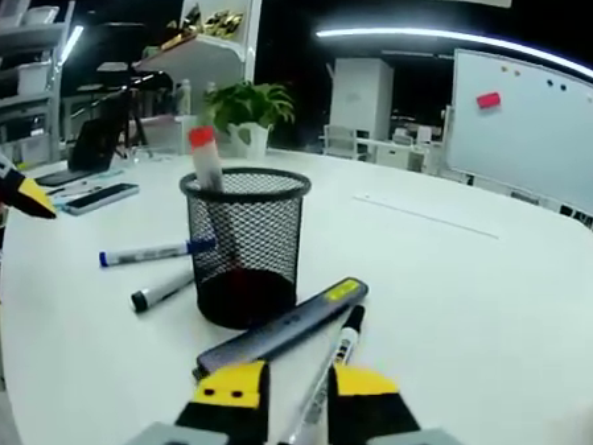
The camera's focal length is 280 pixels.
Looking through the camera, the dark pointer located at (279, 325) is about 0.17 m away.
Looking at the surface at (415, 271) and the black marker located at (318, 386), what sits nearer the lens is the black marker located at (318, 386).
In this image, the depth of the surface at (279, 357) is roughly 0.16 m.
